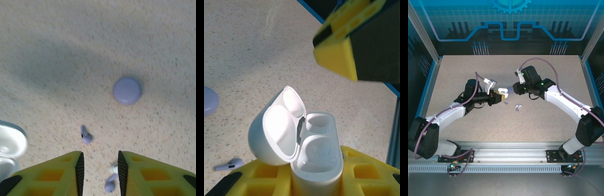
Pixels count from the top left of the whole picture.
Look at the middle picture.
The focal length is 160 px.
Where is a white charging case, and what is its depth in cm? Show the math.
Position in the image: (316, 157)
Edge pixels: (264, 107), (339, 178)
Size in the image = sqrt((339 - 264)^2 + (178 - 107)^2) = 103 px
Physical size ≈ 4.0 cm
Distance = focal length * physical size / size in the image = 160 * 4.0 / 103 = 6.2 cm
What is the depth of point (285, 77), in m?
0.370
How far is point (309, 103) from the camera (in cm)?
36.2
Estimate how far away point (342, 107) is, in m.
0.417
